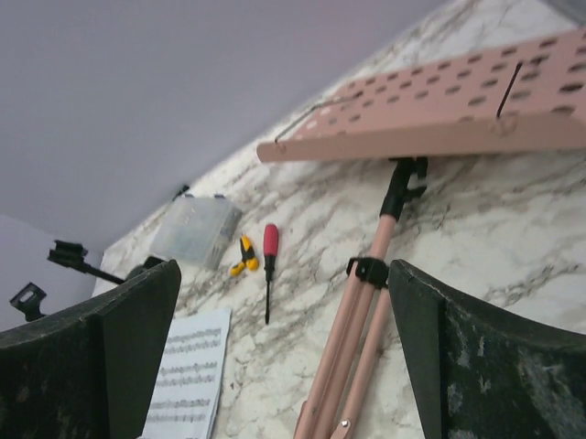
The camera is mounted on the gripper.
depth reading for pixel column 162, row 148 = 80.6 centimetres
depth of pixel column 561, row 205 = 35.5 centimetres
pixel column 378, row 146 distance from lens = 40.6 centimetres
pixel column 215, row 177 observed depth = 82.4 centimetres
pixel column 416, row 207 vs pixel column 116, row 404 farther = pixel column 416, row 207
